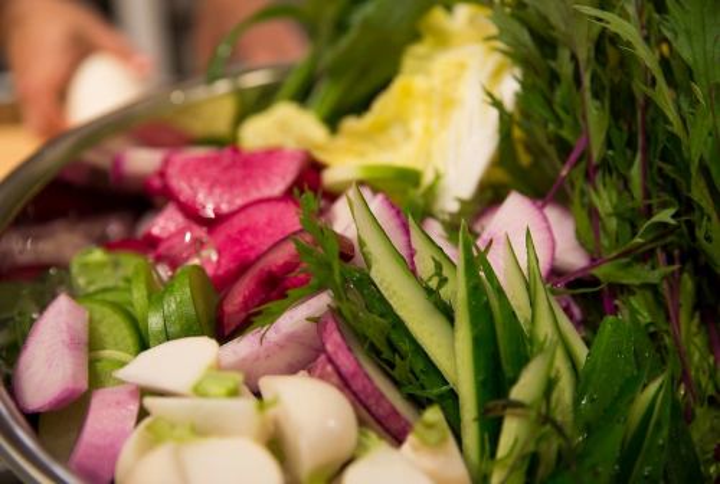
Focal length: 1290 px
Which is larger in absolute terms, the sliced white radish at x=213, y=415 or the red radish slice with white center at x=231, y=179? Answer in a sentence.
It's the red radish slice with white center.

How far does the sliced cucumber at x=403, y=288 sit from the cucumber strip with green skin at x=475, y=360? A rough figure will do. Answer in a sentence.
My estimate is 4 centimeters.

